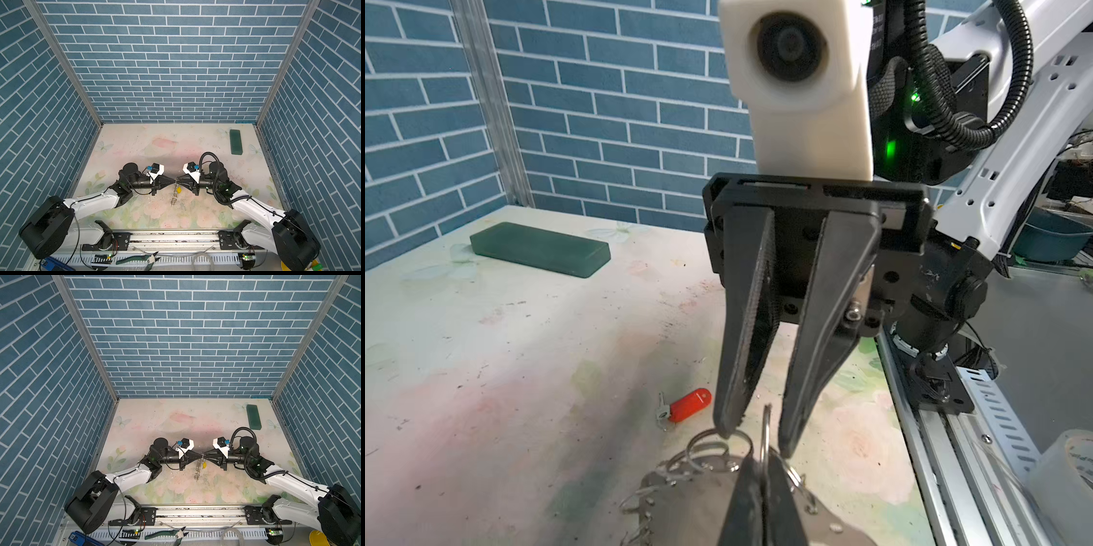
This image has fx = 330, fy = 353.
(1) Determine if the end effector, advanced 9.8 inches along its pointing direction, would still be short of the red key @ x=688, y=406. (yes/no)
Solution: No.
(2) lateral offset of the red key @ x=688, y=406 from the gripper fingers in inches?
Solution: 2.6 inches left.
